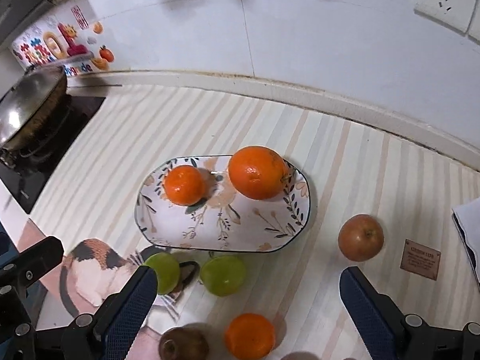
> If the items were numbered upward starting from the bottom of the picture, which of the big orange seen at 258,172 or the brown-red apple gets the larger number?
The big orange.
> Which horizontal direction in the image must a gripper holding the big orange seen at 258,172 go to deliver it to the brown-red apple, left or right?
Right.
> For a narrow frame that holds only half the photo, right or left, which half should go in so the brown-red apple is excluded?
Left.
> With y measured upward from the image's bottom edge, is the y of the brown-red apple less than the y of the big orange seen at 258,172?
Yes.
